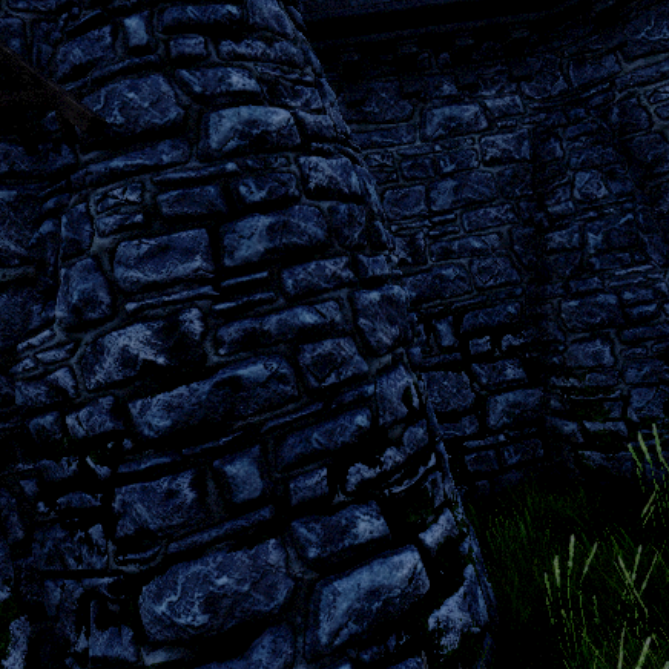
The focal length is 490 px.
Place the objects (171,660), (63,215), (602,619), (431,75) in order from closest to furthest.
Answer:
(171,660), (63,215), (602,619), (431,75)

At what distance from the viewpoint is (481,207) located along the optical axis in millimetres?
8439

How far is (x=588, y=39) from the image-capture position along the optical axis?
8.32 m

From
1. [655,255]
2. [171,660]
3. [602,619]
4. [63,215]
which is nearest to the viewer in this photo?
[171,660]

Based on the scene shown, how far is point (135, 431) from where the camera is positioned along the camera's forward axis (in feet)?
12.8

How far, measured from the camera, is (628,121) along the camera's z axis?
27.0 ft

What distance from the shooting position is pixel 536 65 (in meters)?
8.60

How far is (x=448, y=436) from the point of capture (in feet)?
27.4

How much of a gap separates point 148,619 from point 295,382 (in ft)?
6.87

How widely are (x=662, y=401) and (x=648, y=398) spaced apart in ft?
0.57

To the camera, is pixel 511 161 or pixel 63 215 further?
pixel 511 161

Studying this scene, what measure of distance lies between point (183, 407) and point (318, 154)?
2776 mm

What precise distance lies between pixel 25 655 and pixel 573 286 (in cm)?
808

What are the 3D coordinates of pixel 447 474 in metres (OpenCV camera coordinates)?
(1.11, 1.37, 5.09)

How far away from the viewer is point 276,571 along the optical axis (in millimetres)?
4074

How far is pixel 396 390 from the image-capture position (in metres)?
4.72

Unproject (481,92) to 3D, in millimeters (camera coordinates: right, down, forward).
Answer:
(2559, -4270, 8447)

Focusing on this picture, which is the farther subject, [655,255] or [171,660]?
[655,255]

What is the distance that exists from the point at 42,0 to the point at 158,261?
3148mm

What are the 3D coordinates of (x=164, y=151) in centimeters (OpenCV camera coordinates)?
(-148, -161, 409)

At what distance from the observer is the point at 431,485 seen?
4904mm

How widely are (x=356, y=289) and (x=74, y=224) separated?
8.63ft

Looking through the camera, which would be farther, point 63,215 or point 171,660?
point 63,215
